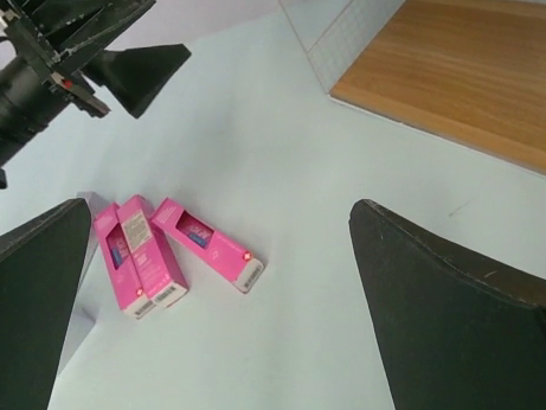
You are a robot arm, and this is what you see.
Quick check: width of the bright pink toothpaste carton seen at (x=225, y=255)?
Around 3.5 centimeters, I'd say.

